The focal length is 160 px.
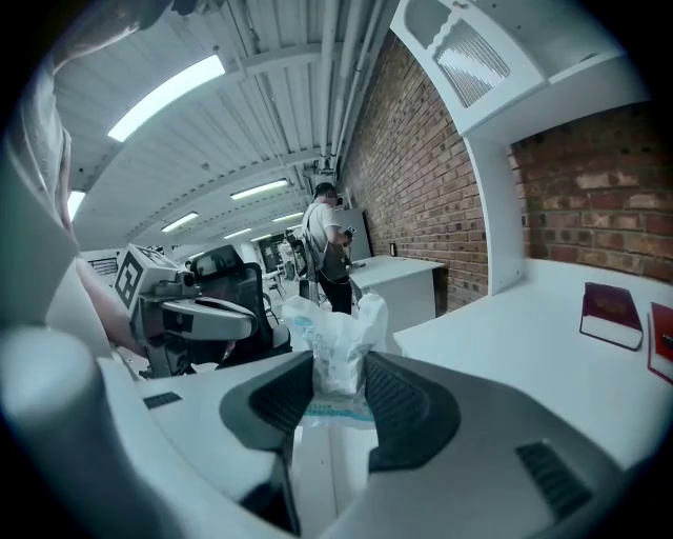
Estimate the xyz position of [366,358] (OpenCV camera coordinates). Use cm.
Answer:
(1.8, 5.6, 9.5)

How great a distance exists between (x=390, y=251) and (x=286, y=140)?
2.367 metres

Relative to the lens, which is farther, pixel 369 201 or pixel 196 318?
pixel 369 201

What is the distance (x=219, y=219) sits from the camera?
143.07 inches

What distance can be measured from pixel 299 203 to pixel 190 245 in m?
3.422

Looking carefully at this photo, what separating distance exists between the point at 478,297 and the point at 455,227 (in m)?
0.424

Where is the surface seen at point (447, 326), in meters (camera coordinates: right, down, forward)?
(0.274, 0.137, 0.343)

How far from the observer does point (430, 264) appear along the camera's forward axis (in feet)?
3.323

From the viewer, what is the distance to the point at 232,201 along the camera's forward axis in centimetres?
327.4

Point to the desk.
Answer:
(506, 315)

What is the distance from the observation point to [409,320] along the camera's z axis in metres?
1.011

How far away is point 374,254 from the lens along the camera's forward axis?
7.728ft

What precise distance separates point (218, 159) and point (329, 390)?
10.495ft

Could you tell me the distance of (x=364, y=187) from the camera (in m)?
2.044

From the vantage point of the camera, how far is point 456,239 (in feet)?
2.665

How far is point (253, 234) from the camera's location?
12.497 ft

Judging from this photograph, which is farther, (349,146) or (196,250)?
(196,250)

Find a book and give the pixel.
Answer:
(611, 313)

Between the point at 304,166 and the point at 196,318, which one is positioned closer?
the point at 196,318
